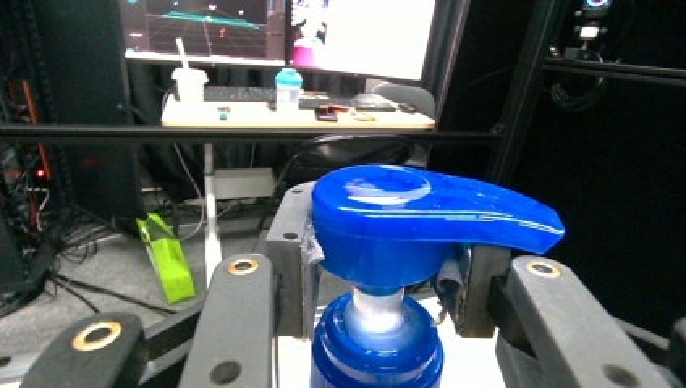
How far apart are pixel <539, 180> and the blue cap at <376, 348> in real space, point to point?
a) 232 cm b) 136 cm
b) 136 cm

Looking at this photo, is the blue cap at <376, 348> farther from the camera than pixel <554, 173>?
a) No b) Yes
a) No

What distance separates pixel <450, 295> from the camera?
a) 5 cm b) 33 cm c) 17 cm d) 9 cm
d) 9 cm

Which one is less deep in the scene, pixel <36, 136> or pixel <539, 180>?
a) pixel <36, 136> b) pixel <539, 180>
a) pixel <36, 136>

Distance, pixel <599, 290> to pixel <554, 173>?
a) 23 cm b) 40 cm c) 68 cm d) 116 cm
b) 40 cm

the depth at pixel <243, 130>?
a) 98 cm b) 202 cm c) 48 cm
a) 98 cm

